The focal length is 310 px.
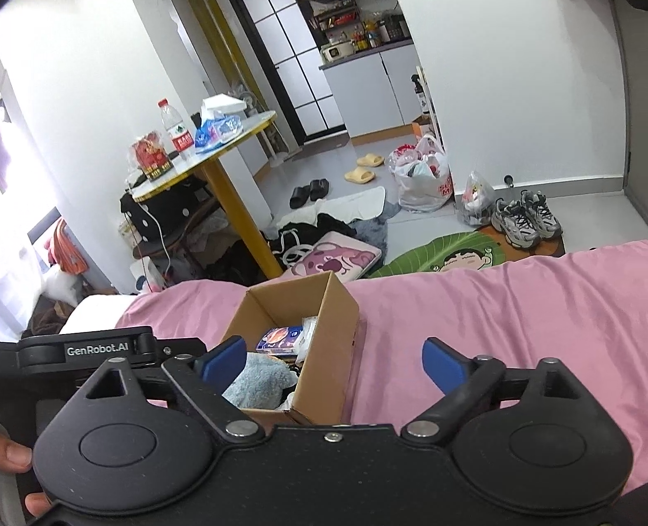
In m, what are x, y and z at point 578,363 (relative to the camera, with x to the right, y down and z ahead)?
(0.283, 0.111, 0.241)

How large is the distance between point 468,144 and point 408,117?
4.039 ft

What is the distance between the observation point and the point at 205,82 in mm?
2450

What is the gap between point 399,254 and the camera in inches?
49.20

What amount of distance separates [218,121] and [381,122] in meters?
1.876

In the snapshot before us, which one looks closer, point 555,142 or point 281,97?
point 555,142

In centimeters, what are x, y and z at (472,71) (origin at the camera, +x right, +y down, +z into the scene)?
(57.8, -75.8, 93.6)

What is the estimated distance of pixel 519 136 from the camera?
1027 mm

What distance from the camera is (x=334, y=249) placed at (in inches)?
49.73

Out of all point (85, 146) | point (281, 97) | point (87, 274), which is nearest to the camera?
point (85, 146)

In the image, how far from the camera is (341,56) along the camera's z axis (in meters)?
2.003

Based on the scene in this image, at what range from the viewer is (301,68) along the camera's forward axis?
257.4 cm

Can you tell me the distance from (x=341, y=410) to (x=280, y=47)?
10.380 ft

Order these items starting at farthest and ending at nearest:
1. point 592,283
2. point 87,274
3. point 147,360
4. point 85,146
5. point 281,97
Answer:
1. point 281,97
2. point 87,274
3. point 85,146
4. point 592,283
5. point 147,360

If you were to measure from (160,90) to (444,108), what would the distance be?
138.4 cm

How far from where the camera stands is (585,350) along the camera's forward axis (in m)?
0.244

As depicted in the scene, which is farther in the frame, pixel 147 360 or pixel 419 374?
pixel 419 374

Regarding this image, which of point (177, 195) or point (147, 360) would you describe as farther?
point (177, 195)

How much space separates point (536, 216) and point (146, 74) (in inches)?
75.71

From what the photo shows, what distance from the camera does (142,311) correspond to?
718mm

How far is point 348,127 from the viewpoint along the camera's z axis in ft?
7.904

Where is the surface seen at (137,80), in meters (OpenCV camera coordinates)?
(-1.003, -0.974, 1.196)

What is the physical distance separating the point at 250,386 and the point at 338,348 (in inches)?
4.38
